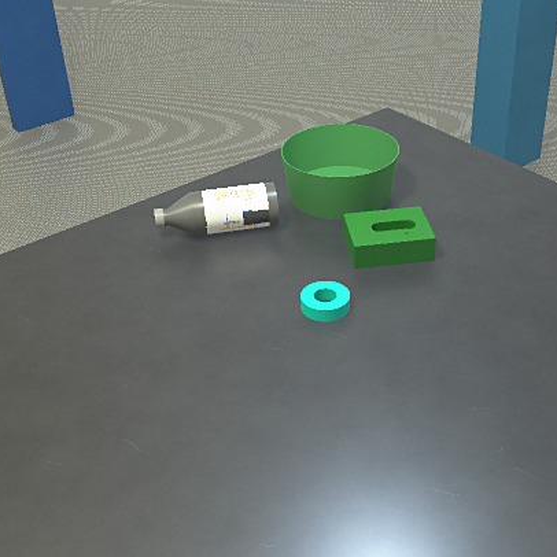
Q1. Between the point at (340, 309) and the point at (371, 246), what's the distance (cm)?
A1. 12.9

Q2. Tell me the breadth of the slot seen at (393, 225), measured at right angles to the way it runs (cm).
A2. 2.6

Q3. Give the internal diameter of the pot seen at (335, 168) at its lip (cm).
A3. 18.6

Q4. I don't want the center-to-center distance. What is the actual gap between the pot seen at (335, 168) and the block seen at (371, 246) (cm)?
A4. 4.0

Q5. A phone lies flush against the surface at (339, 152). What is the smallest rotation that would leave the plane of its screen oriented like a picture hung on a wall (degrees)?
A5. 8

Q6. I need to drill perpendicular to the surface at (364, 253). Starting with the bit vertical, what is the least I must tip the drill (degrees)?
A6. 89

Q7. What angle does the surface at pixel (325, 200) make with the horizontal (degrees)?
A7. 82

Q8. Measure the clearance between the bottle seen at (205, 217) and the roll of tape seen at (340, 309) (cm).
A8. 17.1

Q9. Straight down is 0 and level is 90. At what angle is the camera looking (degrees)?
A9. 55

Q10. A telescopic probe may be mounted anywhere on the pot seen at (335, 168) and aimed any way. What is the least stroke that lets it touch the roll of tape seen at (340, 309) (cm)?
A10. 19.0

